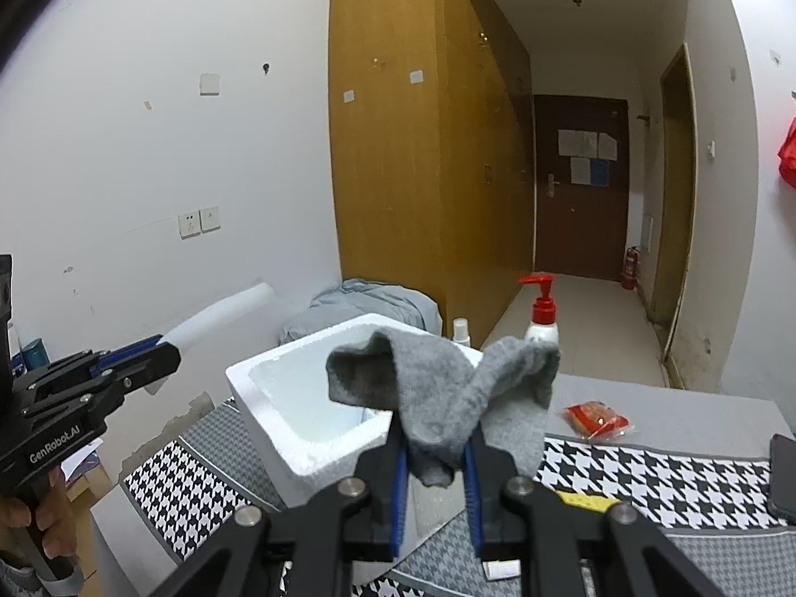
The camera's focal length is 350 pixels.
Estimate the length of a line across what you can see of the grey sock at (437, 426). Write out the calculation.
Actual size: about 4.9 cm
Edges: (433, 486), (444, 337)
Apparent size = sqrt((444 - 433)^2 + (486 - 337)^2) = 149 px
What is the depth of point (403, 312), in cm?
141.1
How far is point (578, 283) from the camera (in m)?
3.356
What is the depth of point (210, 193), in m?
0.956
